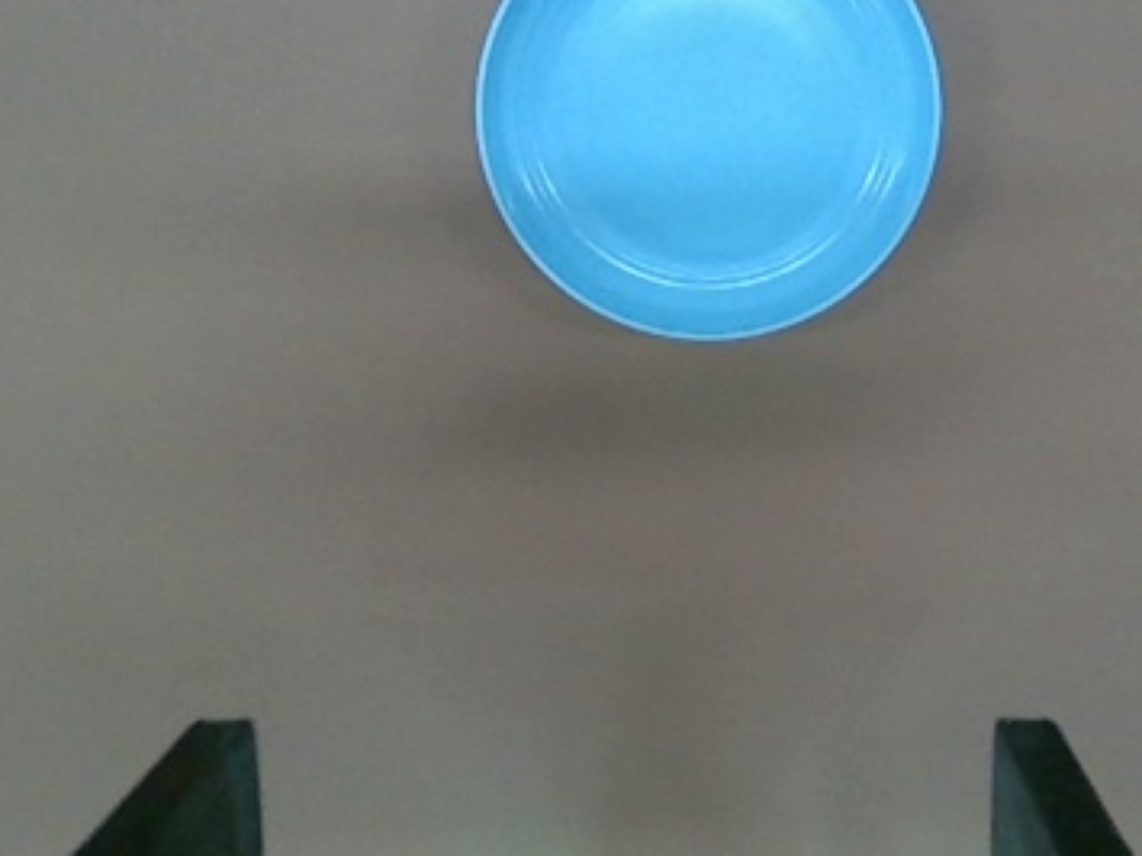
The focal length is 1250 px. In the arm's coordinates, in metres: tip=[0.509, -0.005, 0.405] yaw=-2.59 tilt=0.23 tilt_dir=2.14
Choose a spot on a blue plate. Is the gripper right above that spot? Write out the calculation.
Blue plate: at (712, 111)
Spot straight below the gripper: (678, 128)
Error right in the picture ≈ 0.015 m
Error up in the picture ≈ 0.007 m
Picture right, in the arm's axes = (cos(yaw), sin(yaw)) = (cos(-2.59), sin(-2.59)) = (-0.852, -0.524)
Picture up, in the arm's axes = (-sin(yaw), cos(yaw)) = (0.524, -0.852)
Move = error right × picture right + error up × picture up = 0.015 × (-0.852, -0.524) + 0.007 × (0.524, -0.852) = (-0.009, -0.014) m
Goal = tip + move = (0.509, -0.005) + (-0.009, -0.014) = (0.500, -0.019) m
Distance to move = √((-0.009)² + (-0.014)²) = 0.017 m
Lined up (within 0.02 m)? 0.017 < 0.02, so yes
